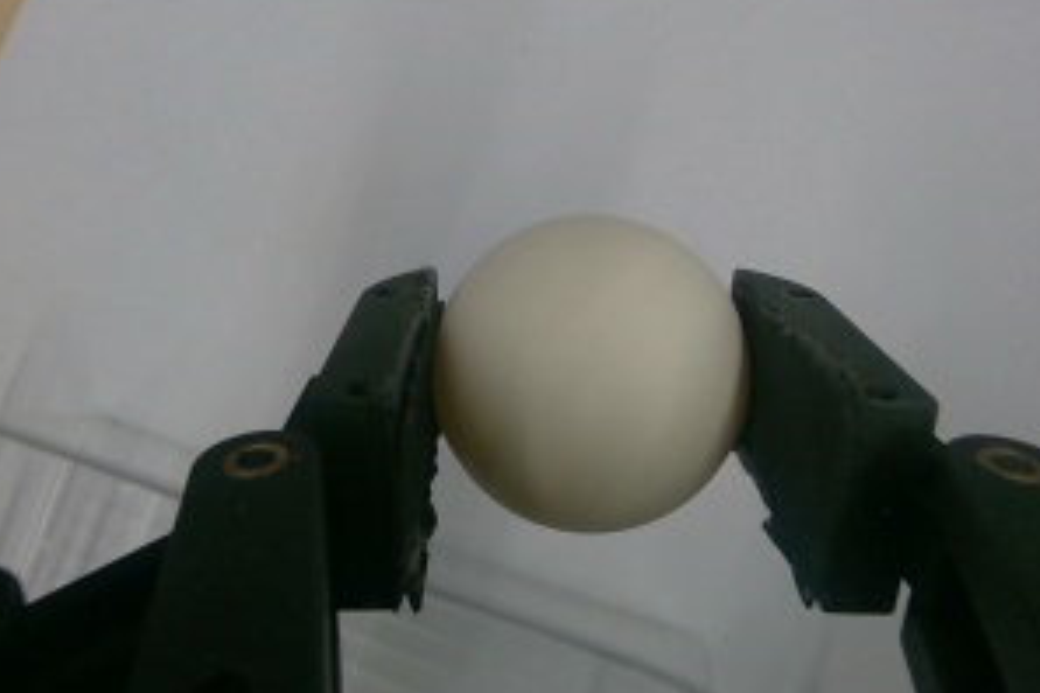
Could a parallel gripper set to 0.76 in close around the white ball at pixel 593,379? Answer: no
At what distance from the camera does the white ball at pixel 593,379 appear in inches? Just the number. Answer: 2.9
